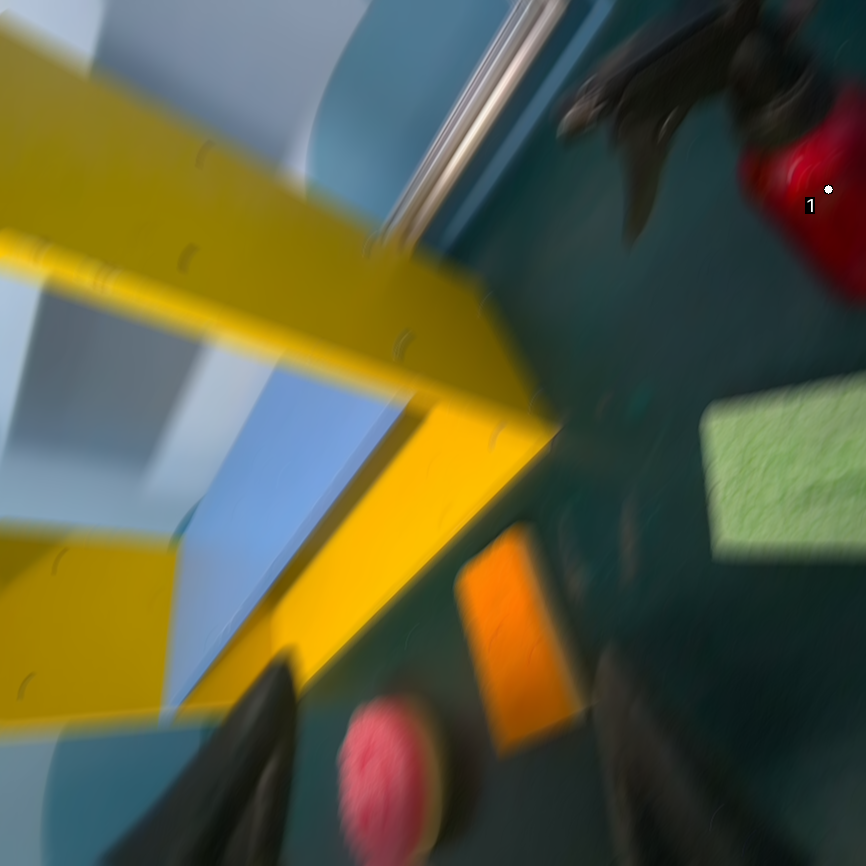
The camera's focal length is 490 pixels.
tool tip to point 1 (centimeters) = 22
